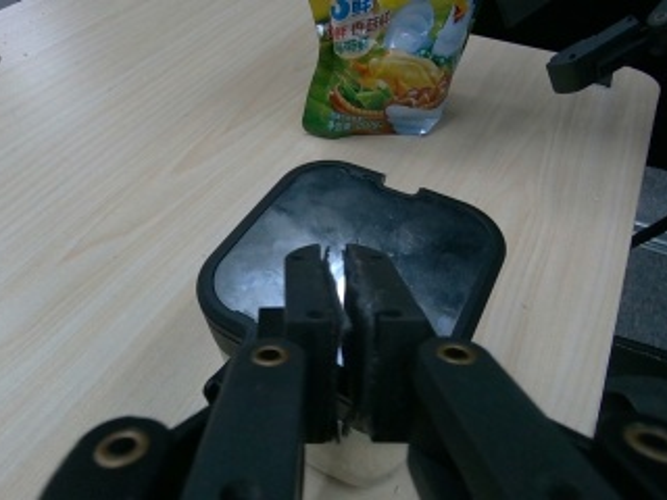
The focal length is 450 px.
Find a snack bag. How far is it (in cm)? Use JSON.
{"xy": [390, 40], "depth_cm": 26.2}
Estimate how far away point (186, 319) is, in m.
0.220
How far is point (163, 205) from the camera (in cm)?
27.2
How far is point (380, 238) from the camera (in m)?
0.133
